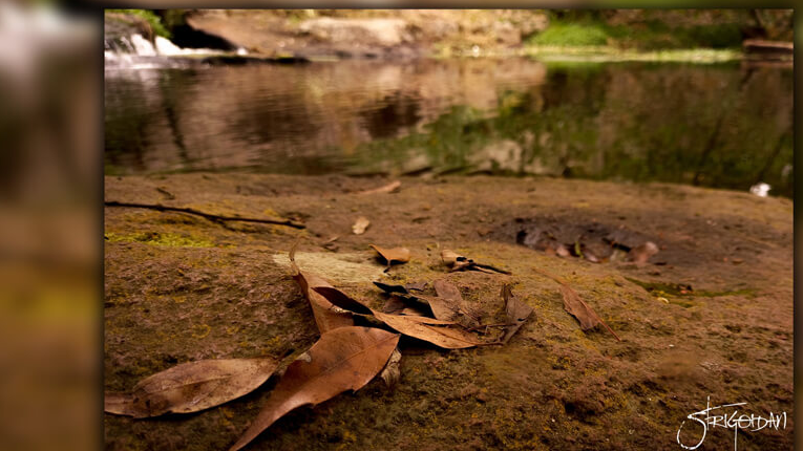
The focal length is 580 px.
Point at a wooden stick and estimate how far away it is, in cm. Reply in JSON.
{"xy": [197, 213], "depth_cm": 69.6}
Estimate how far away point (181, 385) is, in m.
0.425
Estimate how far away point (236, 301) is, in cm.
48.5
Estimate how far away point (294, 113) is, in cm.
94.3
